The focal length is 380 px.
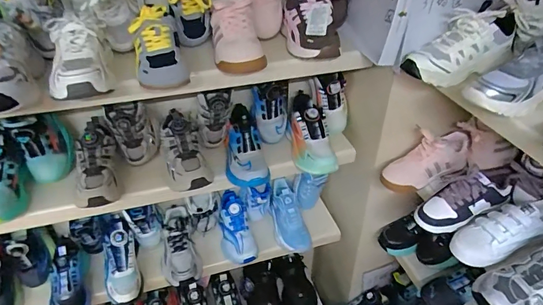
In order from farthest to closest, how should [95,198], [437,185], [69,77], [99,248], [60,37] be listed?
1. [99,248]
2. [437,185]
3. [95,198]
4. [60,37]
5. [69,77]

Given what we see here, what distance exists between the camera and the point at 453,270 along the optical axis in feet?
3.20

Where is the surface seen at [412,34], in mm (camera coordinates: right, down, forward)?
(290, -243, 777)

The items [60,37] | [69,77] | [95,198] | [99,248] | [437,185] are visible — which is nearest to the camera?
[69,77]

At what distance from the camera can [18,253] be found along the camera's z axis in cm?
94.7

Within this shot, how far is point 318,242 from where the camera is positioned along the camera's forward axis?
1194mm

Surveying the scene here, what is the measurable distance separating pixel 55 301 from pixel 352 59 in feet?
3.01

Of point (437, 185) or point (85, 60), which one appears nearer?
point (85, 60)

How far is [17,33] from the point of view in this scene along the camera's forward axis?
0.63 meters

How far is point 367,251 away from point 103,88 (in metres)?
0.93

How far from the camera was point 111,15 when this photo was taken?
720 millimetres

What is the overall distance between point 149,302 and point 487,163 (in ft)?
3.28

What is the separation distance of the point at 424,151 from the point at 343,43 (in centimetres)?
31.2

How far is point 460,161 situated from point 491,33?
1.065ft

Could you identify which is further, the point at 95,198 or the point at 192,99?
the point at 192,99

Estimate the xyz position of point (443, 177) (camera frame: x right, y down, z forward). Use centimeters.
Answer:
(41.6, 5.9, 91.3)

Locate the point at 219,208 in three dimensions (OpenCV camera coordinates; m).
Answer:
(-0.159, 0.171, 1.142)

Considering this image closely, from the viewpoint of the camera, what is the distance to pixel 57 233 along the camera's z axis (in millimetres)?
1008

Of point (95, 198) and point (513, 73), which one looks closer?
point (513, 73)

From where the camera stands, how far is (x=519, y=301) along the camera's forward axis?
62.0 cm

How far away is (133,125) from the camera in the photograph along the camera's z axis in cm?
84.5

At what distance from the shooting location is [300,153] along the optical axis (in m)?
0.91

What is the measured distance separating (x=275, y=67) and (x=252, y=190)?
1.522 feet
